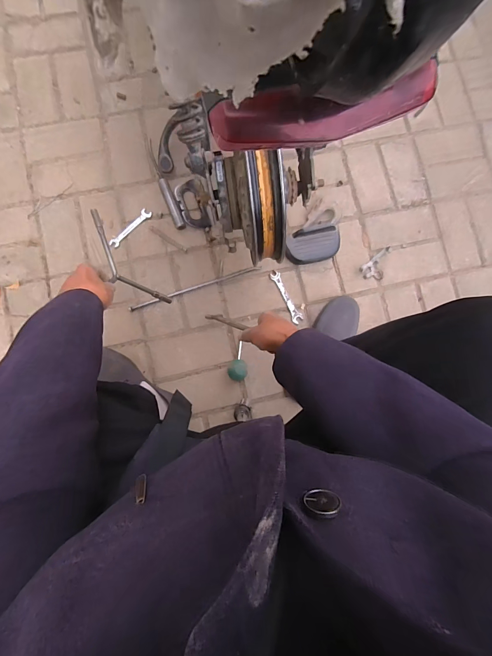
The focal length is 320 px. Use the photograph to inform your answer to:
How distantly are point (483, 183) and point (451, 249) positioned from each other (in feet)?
0.717

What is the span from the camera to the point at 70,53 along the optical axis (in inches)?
33.99

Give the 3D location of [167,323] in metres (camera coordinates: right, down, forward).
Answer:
(-0.195, -0.012, 0.792)

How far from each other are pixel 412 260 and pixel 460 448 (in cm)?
70.8

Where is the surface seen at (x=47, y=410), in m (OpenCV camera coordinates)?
(-0.172, 0.071, 0.275)

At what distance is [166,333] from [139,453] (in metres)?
0.460

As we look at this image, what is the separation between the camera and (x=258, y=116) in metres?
0.184

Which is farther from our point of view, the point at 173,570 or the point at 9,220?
the point at 9,220

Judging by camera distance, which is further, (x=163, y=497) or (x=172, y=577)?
(x=163, y=497)

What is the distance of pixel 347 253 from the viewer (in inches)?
33.12

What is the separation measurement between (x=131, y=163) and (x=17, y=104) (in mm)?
352

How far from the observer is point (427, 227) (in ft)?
2.846

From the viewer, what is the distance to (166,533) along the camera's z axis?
16.9 cm

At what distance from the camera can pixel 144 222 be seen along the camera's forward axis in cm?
82.1

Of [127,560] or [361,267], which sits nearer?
[127,560]

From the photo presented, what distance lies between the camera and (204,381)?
0.782 m

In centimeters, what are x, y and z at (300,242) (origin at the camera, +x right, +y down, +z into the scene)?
(13.8, -21.7, 80.9)

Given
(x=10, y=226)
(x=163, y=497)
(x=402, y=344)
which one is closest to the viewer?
(x=163, y=497)

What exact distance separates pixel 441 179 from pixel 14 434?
3.553ft

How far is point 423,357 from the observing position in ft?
1.457

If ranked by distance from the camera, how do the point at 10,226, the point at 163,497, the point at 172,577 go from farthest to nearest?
the point at 10,226 → the point at 163,497 → the point at 172,577

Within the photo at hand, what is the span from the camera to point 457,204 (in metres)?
0.890

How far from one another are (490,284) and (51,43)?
4.516 feet
